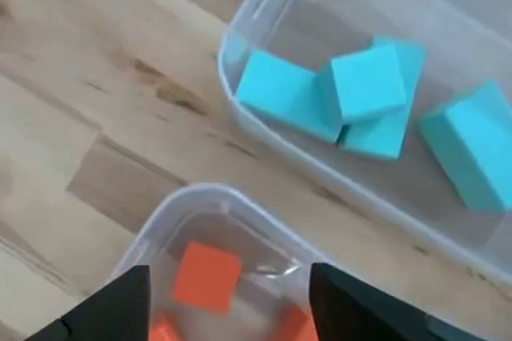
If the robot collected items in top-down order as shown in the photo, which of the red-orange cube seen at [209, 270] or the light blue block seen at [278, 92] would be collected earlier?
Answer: the light blue block
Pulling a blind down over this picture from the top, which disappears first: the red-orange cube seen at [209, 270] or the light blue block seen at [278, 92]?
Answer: the light blue block
